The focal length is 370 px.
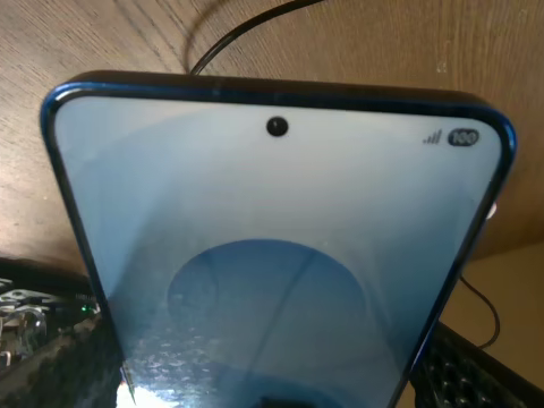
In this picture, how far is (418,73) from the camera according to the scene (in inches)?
10.77

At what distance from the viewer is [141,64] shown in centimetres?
22.4

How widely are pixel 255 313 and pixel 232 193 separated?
0.095 feet

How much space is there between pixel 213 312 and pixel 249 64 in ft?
0.65

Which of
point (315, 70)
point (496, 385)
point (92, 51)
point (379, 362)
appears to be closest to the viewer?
point (496, 385)

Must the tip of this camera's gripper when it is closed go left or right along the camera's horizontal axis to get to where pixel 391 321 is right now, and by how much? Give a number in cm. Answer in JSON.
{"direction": "right", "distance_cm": 2.5}

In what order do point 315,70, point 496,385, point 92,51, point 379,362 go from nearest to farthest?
1. point 496,385
2. point 379,362
3. point 92,51
4. point 315,70

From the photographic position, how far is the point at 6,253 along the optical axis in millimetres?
399

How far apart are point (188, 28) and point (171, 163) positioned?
0.18 metres

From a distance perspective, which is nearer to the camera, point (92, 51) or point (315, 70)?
point (92, 51)

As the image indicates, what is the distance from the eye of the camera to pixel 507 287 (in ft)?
2.53

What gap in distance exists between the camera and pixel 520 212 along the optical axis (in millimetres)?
584

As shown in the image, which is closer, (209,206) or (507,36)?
(209,206)

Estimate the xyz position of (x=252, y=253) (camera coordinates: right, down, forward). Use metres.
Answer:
(-0.004, 0.009, 0.068)

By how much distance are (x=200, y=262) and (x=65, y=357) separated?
30 mm

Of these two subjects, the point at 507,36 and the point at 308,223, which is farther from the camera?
the point at 507,36

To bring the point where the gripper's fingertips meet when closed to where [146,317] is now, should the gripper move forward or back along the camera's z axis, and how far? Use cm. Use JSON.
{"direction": "back", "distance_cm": 1.7}

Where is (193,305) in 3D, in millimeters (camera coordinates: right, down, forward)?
(-16, 21, 76)

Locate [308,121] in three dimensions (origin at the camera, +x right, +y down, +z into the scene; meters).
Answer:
(0.005, -0.012, 0.054)

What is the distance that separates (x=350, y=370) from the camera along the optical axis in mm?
87

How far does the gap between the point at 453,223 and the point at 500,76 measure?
29.6 cm

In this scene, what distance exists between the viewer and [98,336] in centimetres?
7.9

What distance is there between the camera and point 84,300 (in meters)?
0.50

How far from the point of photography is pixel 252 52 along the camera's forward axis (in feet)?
0.76

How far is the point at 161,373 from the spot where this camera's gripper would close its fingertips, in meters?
0.03

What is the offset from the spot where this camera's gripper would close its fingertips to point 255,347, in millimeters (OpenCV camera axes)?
(-3, -2, -13)

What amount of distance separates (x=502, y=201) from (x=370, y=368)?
54.5cm
